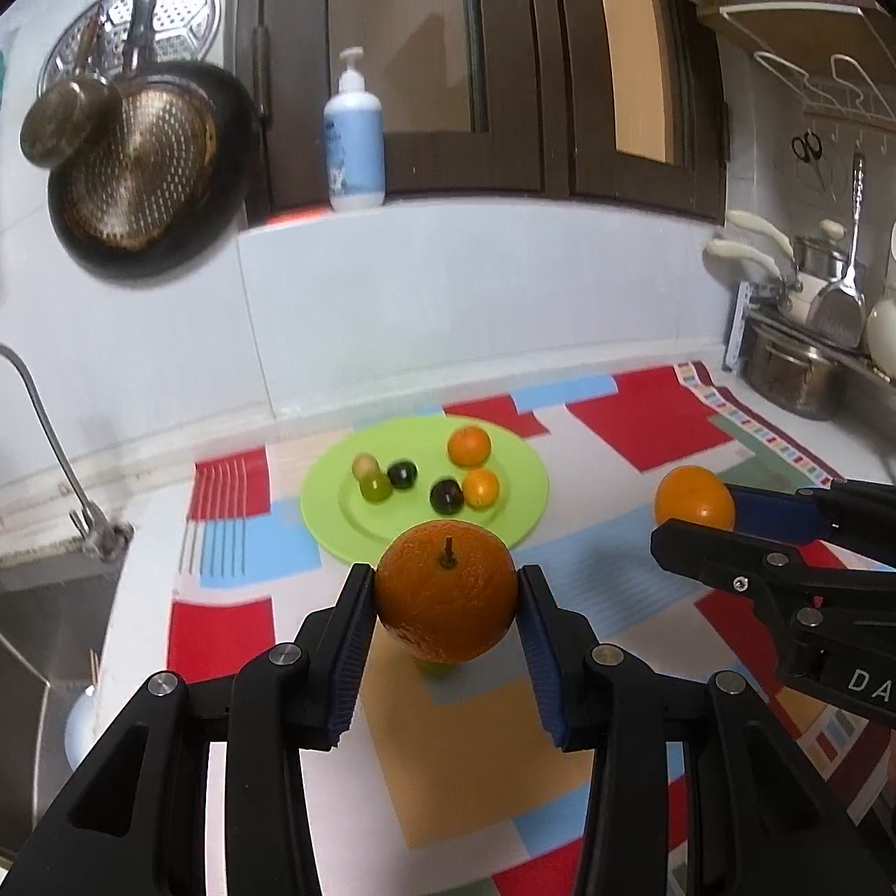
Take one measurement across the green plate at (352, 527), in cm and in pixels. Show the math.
Actual size ~ 21.8 cm
Edge pixels: (301, 503), (545, 470)
Size in the image = sqrt((545 - 301)**2 + (503 - 470)**2) = 246 px
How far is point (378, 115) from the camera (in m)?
0.31
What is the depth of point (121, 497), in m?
0.40
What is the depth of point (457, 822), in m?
0.16
